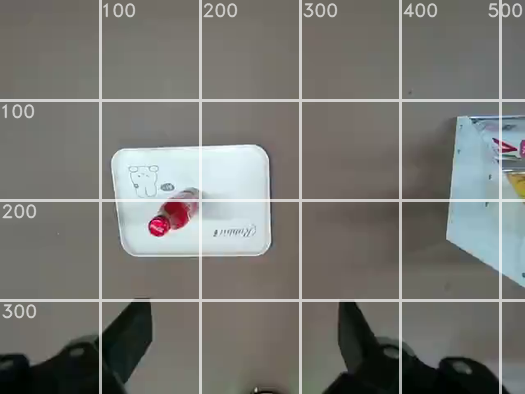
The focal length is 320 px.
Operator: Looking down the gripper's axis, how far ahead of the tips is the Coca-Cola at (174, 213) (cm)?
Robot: 33.8 centimetres.
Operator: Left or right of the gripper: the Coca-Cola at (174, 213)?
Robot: Left.
